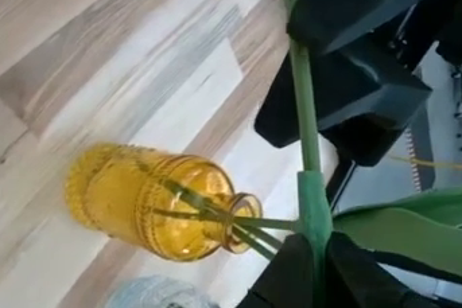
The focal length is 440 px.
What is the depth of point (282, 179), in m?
0.509
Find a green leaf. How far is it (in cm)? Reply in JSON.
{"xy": [387, 230], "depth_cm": 15.9}
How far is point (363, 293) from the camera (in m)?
0.073
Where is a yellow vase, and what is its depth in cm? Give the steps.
Location: (139, 187)
Endpoints: (143, 246), (180, 155)
Size in pixels = √((180 − 143)² + (246 − 155)²) = 98 px
Real size ≈ 5.7 cm
Depth = focal length × real size ÷ size in pixels = 440 × 5.7 ÷ 98 = 25.6 cm
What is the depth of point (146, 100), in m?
0.329
